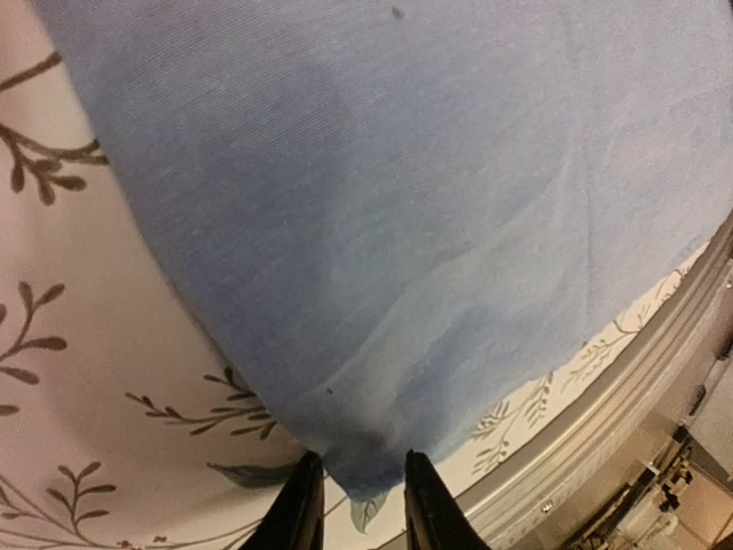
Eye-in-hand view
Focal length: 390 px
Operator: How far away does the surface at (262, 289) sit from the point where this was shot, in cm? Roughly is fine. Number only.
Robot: 7
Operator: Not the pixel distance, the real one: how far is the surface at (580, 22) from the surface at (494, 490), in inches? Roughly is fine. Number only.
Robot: 7
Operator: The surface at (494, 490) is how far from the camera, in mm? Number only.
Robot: 159
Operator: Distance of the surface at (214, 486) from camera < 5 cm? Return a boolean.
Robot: false
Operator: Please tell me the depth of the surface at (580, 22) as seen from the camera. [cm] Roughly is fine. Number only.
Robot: 7
